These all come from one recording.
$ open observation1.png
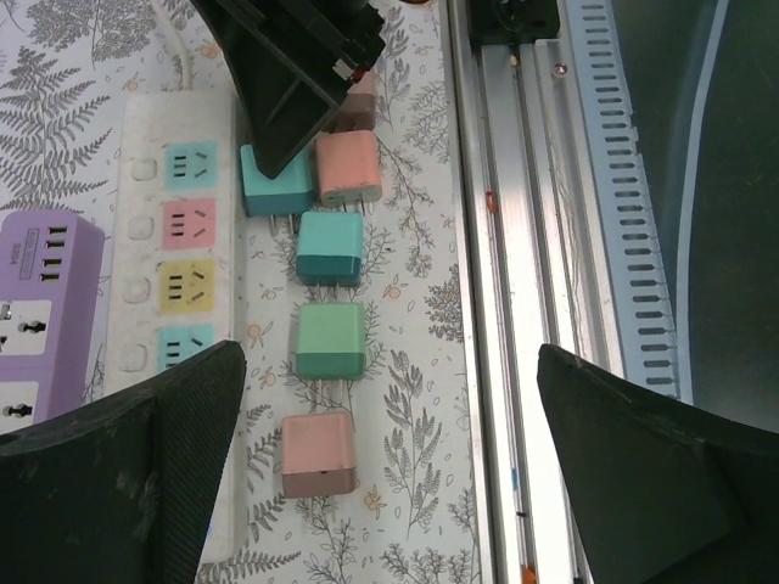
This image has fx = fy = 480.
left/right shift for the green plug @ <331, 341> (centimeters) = left 3.4
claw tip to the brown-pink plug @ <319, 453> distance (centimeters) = 14.7
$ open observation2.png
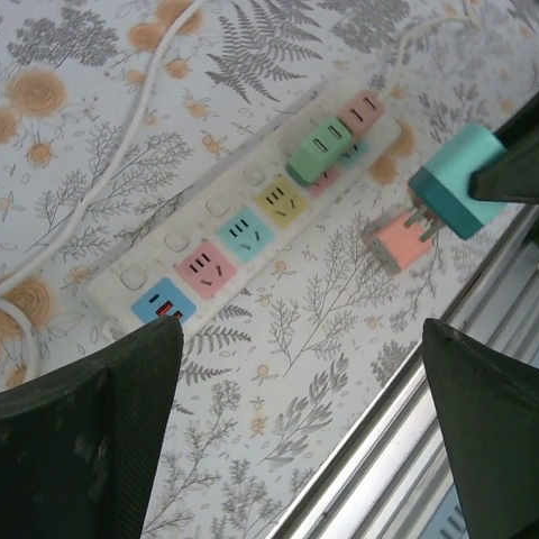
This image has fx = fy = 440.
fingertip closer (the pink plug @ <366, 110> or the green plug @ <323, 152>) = green plug
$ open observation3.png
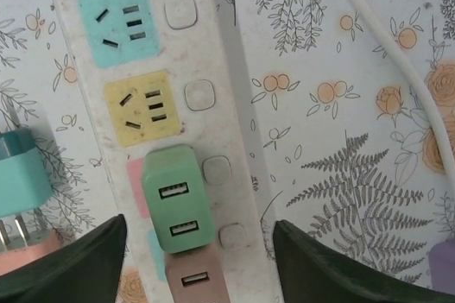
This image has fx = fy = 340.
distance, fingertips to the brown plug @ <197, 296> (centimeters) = 3.4
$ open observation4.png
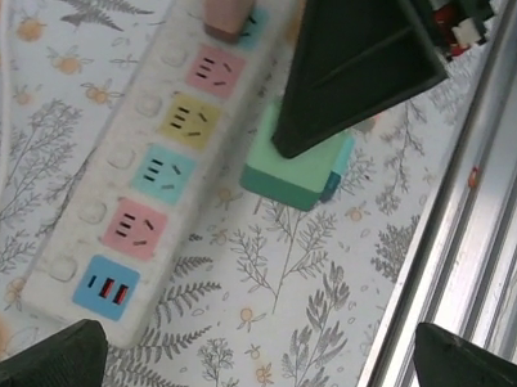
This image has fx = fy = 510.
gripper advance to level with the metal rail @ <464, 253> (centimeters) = 16.4
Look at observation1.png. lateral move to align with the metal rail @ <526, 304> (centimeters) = right 9.3
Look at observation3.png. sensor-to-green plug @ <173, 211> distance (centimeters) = 14.6
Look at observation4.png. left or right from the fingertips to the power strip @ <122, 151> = left
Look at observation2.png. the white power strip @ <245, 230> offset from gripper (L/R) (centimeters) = left 4.4
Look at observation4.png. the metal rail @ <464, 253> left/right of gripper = right
